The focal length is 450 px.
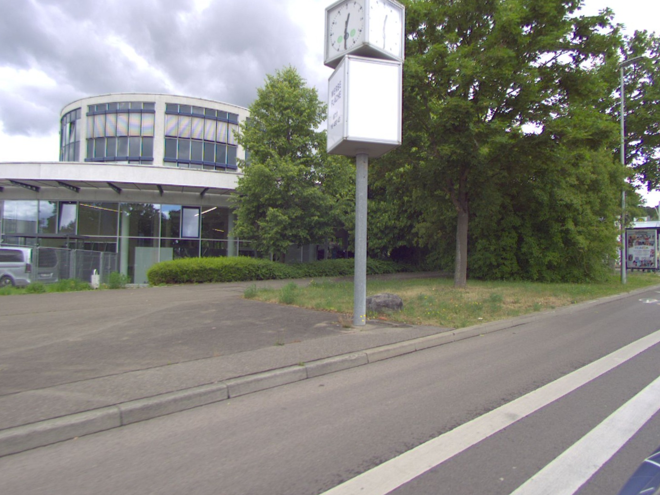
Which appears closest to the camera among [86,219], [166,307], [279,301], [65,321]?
[65,321]

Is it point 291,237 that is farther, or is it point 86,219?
point 86,219

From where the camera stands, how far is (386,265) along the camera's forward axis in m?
22.7

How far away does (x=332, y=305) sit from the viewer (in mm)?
9228

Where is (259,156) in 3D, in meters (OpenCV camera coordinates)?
(-3.09, -3.81, 19.26)

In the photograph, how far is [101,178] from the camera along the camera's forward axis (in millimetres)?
22464

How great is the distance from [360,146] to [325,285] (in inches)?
261

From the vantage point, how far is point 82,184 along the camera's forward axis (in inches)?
859

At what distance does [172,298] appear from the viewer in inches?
432

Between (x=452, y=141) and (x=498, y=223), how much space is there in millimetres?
8062

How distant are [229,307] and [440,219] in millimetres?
12264

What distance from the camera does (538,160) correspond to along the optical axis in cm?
1220

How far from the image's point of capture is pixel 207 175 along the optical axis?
23987 millimetres

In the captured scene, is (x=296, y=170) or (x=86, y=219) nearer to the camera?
(x=296, y=170)

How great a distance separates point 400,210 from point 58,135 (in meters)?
31.3

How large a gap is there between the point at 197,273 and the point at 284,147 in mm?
8045

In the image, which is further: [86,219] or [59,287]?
[86,219]

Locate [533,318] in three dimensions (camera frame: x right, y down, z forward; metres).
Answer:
(3.86, 1.30, 8.91)

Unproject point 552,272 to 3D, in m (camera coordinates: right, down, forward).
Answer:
(7.65, 0.81, 16.07)

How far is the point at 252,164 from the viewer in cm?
1808

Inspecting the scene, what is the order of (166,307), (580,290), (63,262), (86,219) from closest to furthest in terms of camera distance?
(166,307) < (580,290) < (63,262) < (86,219)

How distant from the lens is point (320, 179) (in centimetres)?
1995

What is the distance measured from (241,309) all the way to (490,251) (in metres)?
10.6
